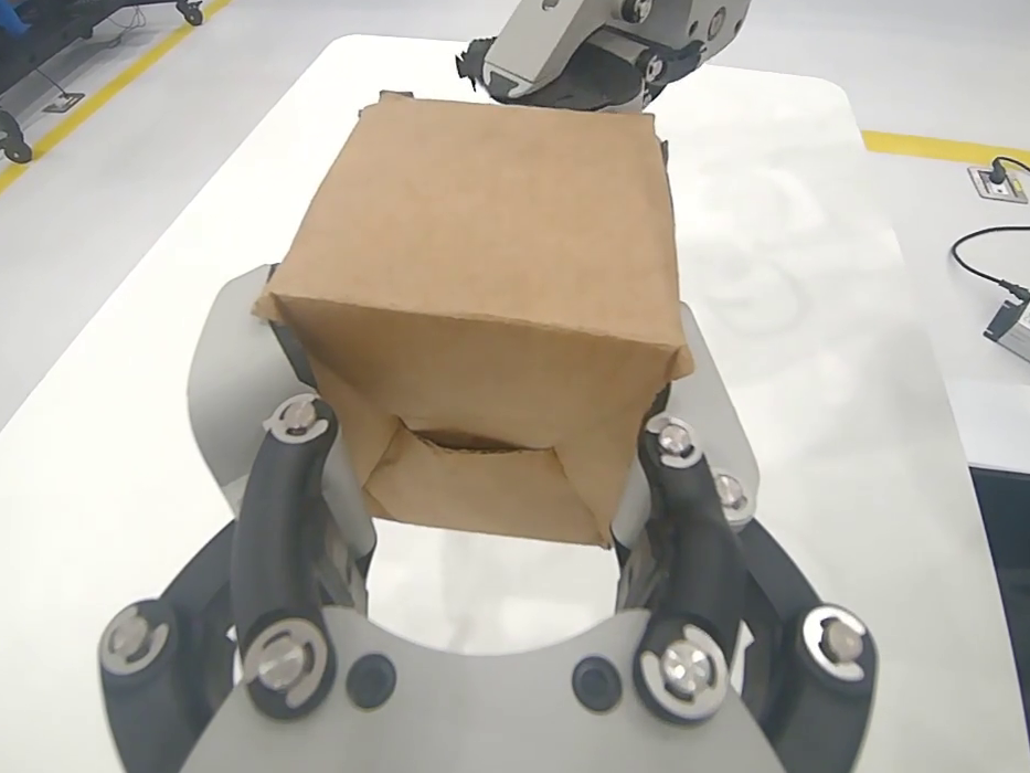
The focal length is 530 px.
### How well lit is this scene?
The scene is brightly lit, with the white tabletop looking almost washed out.

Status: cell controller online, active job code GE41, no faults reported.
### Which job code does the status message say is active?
Job code GE41

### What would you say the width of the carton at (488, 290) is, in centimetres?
7.9 centimetres

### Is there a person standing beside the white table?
No, there is no person in view.

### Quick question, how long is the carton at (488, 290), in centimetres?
11.1 centimetres

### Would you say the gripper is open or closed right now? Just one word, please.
Open

